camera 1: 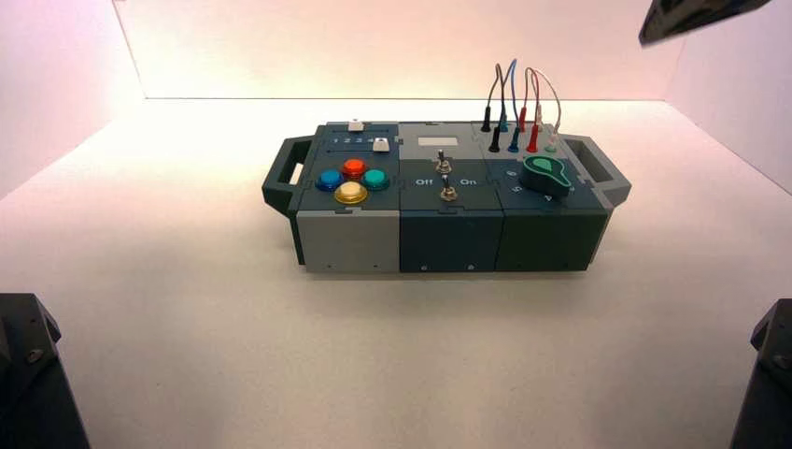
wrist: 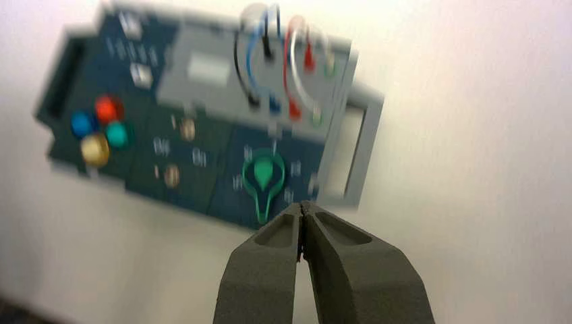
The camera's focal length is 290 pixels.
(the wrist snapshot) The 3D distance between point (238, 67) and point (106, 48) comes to 6.7 inches.
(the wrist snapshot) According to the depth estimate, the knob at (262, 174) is 11.0 inches from the camera.
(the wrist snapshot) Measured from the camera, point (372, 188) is 14.6 inches away.
